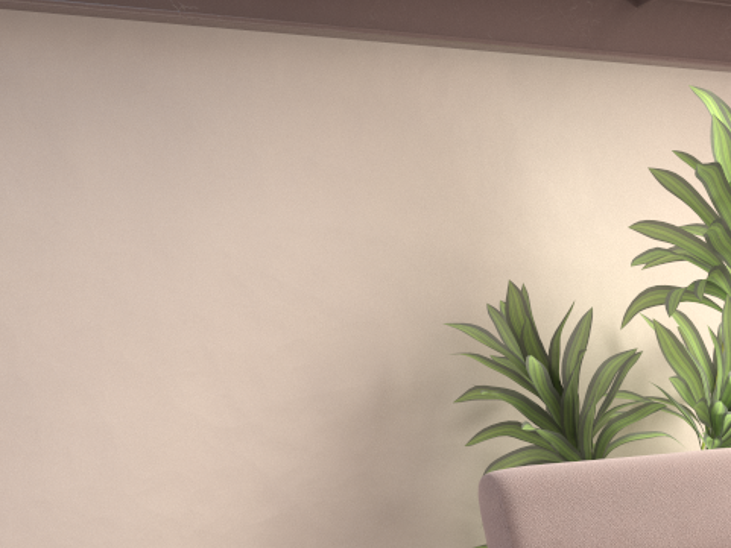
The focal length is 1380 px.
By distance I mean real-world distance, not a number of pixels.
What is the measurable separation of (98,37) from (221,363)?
0.78 m

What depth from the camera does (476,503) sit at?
3759 millimetres

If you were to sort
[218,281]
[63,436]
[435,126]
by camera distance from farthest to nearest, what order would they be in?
[435,126]
[218,281]
[63,436]

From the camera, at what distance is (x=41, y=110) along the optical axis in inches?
134

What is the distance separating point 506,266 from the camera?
3.89 meters

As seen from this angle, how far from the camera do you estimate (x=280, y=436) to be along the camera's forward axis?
3542 mm

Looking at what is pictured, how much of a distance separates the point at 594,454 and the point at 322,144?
3.41 feet

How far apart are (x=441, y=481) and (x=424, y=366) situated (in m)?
0.31

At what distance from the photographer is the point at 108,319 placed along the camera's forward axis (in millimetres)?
3402

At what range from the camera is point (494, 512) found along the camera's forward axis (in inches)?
109

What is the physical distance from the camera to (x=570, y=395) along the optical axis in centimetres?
345

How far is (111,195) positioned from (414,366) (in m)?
0.87

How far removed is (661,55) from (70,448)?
6.66 feet

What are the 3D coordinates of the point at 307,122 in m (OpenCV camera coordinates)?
(-0.14, -0.36, 3.69)

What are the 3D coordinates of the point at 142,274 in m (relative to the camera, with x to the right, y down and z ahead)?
(-0.53, 0.01, 3.45)

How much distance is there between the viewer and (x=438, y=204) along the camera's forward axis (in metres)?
3.83

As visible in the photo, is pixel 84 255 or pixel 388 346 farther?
pixel 388 346

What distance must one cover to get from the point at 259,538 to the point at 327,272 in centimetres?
70

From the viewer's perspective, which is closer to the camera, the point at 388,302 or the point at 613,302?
the point at 388,302

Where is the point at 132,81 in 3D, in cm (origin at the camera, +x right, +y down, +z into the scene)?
(-53, -43, 351)

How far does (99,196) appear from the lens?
3.44m

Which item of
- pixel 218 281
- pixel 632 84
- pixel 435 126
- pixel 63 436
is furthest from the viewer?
pixel 632 84
